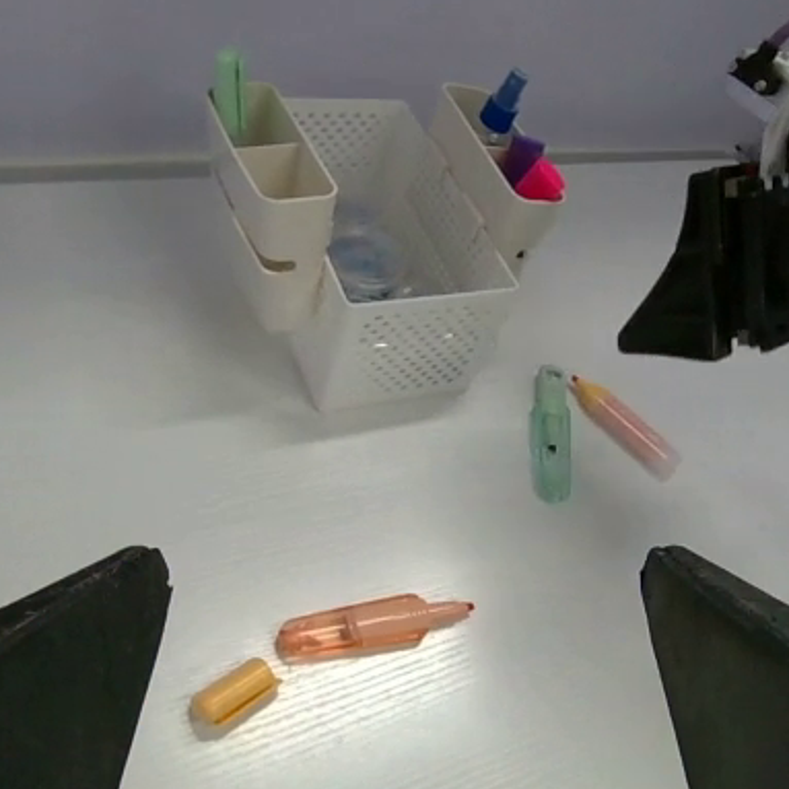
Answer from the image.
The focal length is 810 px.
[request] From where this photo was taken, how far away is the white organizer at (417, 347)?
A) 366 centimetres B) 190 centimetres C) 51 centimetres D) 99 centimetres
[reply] C
